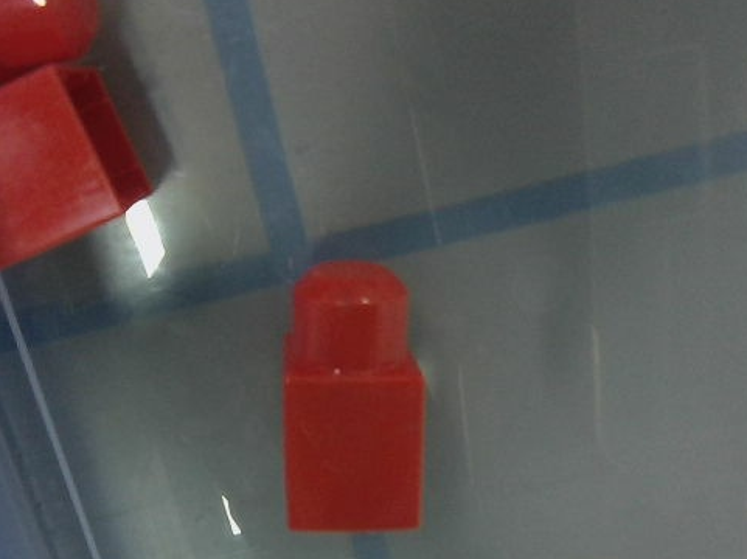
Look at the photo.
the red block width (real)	3.1 cm
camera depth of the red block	15.7 cm
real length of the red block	6.2 cm
